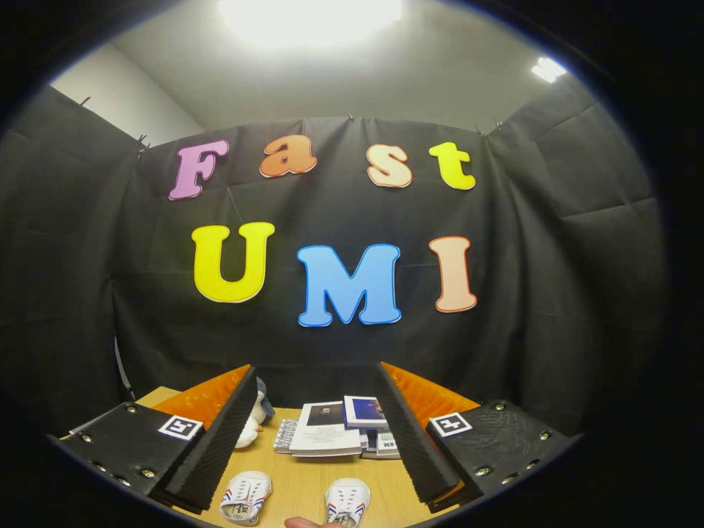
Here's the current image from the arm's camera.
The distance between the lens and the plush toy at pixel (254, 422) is 47 centimeters.
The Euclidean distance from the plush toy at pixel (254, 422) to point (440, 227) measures 94 centimeters.
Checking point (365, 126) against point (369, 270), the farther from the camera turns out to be point (365, 126).
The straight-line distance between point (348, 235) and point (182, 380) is 95 centimeters.
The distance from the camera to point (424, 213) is 85 centimeters.
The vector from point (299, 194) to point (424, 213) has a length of 47 centimeters.
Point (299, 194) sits 84 centimeters from the camera.
